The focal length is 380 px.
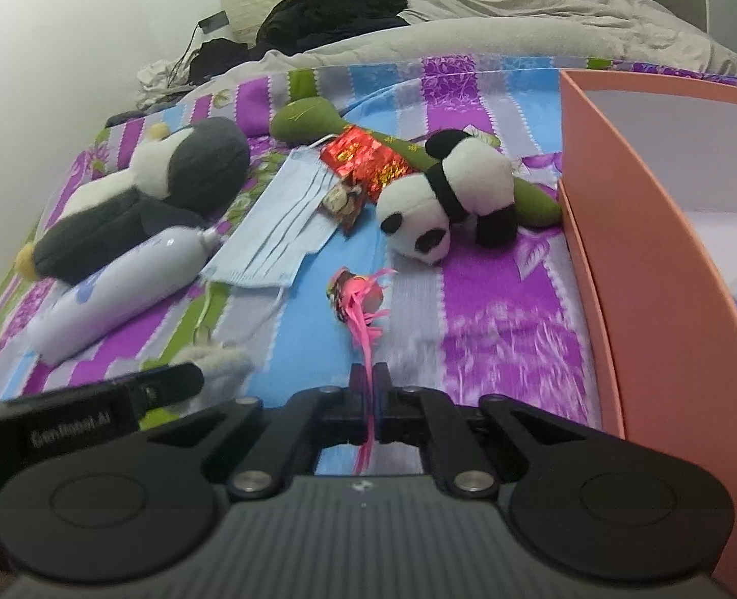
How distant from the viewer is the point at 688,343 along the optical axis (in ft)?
0.25

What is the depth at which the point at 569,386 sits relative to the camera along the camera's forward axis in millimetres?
163

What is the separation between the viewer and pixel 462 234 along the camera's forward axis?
0.931ft

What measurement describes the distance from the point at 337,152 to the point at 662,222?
12.60 inches

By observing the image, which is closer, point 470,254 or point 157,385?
point 157,385

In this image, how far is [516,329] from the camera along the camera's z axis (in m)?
0.19

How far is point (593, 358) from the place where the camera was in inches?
6.80

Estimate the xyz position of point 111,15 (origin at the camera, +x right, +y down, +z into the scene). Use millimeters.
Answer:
(-1214, -1317, 1073)

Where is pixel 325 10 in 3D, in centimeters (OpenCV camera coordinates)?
(-10.6, -71.6, 73.7)

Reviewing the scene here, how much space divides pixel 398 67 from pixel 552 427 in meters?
0.56

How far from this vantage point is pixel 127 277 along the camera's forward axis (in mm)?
300

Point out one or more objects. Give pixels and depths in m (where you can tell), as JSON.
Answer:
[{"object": "small pink doll toy", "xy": [358, 292]}, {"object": "open salmon-pink box", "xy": [608, 251], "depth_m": 0.153}, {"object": "long green plush", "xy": [307, 114], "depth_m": 0.466}, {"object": "small panda plush", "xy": [450, 190], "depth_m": 0.244}]

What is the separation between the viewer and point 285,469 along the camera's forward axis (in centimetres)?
6.3

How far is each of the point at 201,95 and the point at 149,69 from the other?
4.086 feet

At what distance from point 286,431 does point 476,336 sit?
0.475 ft

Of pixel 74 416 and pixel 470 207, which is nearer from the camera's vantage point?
pixel 74 416

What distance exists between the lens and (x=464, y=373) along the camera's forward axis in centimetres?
19.2

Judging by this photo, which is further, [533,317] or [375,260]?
[375,260]
